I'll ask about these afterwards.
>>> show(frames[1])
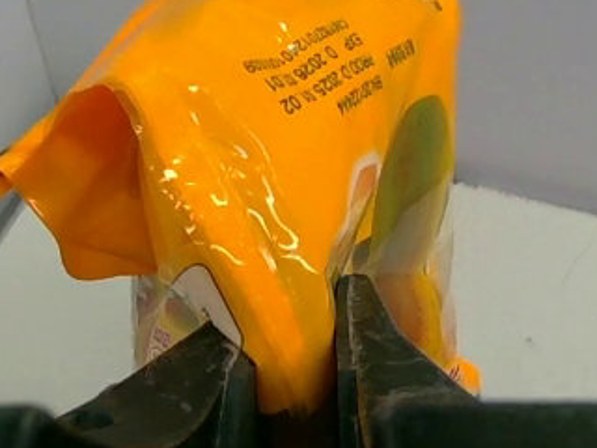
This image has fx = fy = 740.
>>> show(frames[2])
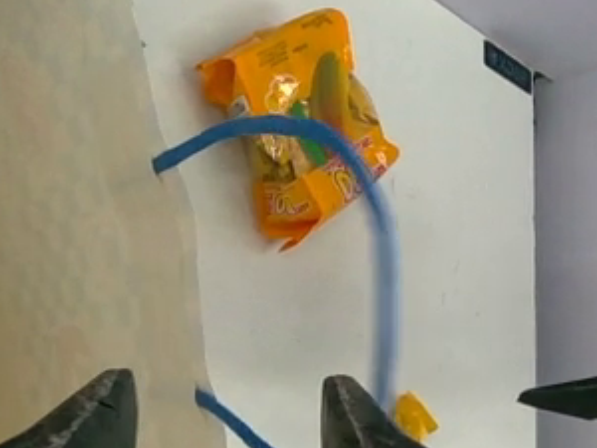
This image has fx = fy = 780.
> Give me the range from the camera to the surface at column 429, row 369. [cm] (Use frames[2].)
78.4 cm
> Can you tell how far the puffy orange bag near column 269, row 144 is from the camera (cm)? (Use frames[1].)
11.5 cm
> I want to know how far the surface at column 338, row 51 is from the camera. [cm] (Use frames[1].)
13.4 cm
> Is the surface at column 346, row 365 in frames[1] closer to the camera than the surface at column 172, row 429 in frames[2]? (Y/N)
Y
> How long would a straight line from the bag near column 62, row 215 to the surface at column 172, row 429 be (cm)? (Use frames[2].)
9.7 cm
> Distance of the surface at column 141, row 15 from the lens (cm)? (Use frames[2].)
59.9 cm
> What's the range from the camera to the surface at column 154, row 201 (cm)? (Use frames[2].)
25.8 cm
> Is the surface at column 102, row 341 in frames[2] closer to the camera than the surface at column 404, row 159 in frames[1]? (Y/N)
N
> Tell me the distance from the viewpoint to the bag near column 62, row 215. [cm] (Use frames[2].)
29.9 cm
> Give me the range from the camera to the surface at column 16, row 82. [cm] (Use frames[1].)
75.1 cm
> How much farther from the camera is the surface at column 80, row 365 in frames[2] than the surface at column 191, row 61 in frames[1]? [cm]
19.1 cm
